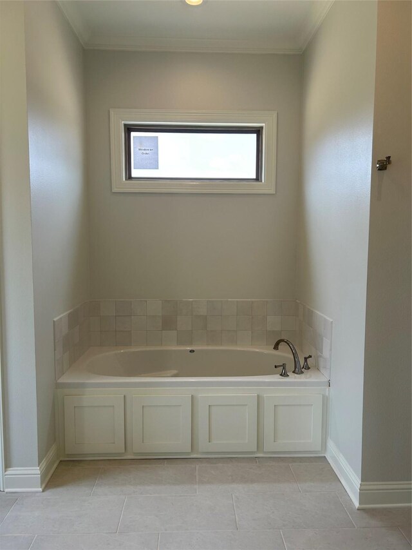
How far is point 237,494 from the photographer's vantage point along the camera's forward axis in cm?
210

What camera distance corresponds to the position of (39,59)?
214cm

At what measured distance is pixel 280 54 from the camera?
3047mm

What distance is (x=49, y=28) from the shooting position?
2.28m

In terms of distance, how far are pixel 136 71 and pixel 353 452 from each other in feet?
9.81

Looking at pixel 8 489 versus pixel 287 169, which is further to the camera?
pixel 287 169

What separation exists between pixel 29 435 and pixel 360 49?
2691 mm

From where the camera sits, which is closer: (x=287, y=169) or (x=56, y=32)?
(x=56, y=32)

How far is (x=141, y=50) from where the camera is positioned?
2.99m

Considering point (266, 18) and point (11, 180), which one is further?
point (266, 18)

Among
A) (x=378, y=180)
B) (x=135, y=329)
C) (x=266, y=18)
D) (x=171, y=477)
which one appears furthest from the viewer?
(x=135, y=329)

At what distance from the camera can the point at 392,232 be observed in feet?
6.25

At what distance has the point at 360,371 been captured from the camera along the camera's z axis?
6.53 feet

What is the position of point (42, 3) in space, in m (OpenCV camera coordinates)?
(-0.91, -1.50, 2.15)

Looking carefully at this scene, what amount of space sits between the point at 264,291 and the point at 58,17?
7.79 feet

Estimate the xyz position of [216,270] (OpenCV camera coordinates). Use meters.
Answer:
(0.09, -0.04, 3.20)

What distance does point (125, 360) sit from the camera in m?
3.10

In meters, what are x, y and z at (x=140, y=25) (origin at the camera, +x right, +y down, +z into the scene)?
(-0.47, -1.77, 2.77)

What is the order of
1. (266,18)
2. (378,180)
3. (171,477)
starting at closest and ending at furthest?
1. (378,180)
2. (171,477)
3. (266,18)

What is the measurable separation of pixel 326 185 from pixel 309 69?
1025mm

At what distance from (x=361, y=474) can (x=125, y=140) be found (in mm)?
2773

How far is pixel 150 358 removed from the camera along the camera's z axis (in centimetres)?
316

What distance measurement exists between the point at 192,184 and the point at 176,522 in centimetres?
227
